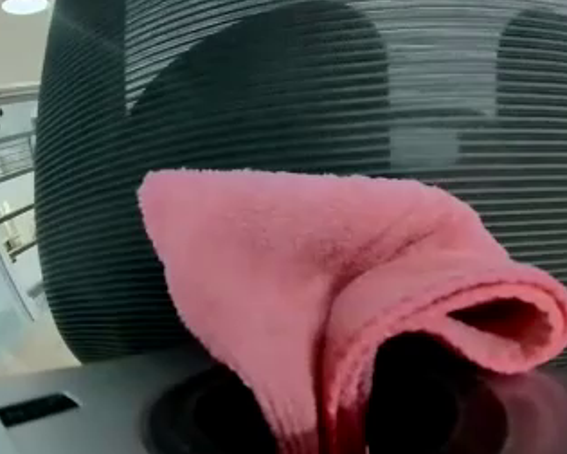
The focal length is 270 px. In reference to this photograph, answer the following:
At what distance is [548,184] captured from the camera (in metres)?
0.075

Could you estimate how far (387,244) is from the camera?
0.076 m

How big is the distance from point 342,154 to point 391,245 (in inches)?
1.67

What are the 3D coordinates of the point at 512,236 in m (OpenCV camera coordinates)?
(0.087, 0.006, 0.083)

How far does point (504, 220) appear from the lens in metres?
0.083

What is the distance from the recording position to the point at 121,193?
0.446 feet

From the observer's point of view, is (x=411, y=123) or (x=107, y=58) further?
(x=107, y=58)

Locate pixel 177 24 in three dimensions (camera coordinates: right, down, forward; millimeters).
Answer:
(-60, -102, 118)

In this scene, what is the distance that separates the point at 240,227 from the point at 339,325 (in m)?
0.038

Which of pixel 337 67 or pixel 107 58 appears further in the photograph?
pixel 107 58

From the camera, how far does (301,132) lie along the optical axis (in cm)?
10.5

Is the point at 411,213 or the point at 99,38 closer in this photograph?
the point at 411,213

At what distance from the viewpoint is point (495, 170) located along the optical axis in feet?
0.269

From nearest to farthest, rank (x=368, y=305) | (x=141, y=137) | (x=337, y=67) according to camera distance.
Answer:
1. (x=368, y=305)
2. (x=337, y=67)
3. (x=141, y=137)

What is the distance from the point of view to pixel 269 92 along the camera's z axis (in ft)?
0.353

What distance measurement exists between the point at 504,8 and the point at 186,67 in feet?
0.487

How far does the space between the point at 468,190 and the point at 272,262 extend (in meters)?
0.076

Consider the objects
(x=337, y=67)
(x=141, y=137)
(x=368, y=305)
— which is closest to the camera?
(x=368, y=305)

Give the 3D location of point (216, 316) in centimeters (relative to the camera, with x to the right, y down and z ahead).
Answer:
(-1.9, 2.5, 7.8)

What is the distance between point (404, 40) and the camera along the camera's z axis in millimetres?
85

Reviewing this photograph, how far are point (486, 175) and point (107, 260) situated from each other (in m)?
0.189

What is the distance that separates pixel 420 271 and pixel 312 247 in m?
0.031

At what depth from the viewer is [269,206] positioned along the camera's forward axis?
77mm
